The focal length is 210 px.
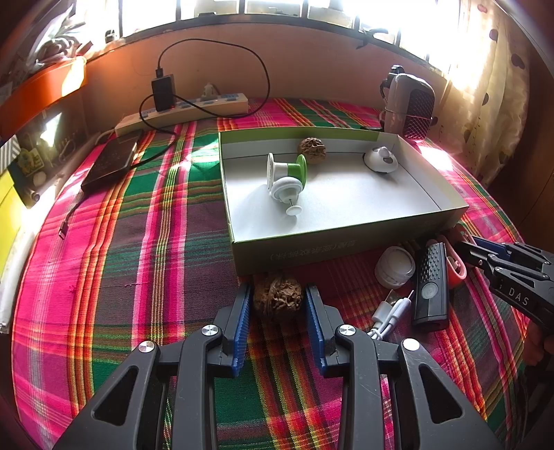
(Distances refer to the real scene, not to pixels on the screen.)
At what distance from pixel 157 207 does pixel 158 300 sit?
9.2 centimetres

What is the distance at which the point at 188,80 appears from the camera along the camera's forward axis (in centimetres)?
34.8

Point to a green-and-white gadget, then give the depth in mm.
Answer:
(287, 177), 165 mm

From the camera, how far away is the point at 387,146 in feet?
0.837

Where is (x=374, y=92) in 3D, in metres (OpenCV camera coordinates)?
(0.270, -0.393, 0.448)

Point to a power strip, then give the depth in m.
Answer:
[183, 111], 0.297 m

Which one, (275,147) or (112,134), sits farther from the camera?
(112,134)

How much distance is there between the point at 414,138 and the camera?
30.0 centimetres

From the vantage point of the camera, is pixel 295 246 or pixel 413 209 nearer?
pixel 295 246

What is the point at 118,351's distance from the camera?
3.62 inches

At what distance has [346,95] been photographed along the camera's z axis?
0.451 meters

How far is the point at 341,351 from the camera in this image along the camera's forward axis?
0.233 ft

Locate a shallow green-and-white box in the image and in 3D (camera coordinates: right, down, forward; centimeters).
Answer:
(346, 242), at (4.5, 0.5, 13.3)

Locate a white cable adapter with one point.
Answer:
[389, 313]

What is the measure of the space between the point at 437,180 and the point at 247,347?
261mm

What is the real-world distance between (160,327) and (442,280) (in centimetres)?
18.4

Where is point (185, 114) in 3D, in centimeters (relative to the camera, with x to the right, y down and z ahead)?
(-15.8, -20.9, 30.1)

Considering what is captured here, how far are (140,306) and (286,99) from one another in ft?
1.593

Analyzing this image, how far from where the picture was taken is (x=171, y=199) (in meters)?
0.178

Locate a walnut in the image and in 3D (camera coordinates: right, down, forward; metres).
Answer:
(312,150), at (0.036, -0.087, 0.204)

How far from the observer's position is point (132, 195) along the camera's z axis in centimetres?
18.2

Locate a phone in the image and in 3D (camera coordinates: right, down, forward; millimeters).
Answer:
(110, 160), at (-222, -99, 208)
